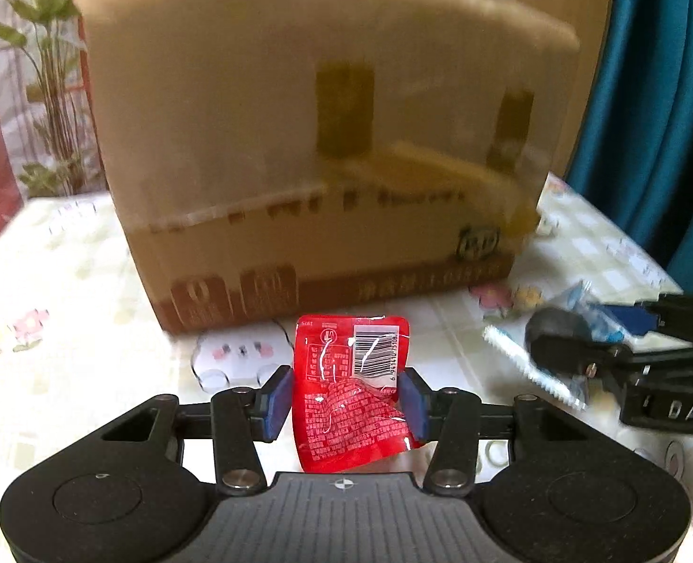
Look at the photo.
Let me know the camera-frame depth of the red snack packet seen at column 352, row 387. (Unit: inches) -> Approx. 5.7 in
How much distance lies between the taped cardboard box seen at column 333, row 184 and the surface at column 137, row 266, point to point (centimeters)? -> Approx. 12.5 cm
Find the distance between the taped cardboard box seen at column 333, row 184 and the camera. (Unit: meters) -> Approx. 0.188 m
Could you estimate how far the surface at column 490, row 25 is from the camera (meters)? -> Approx. 0.142 m
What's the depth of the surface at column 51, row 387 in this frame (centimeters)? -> Approx. 17.9 cm
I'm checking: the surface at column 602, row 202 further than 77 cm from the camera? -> No
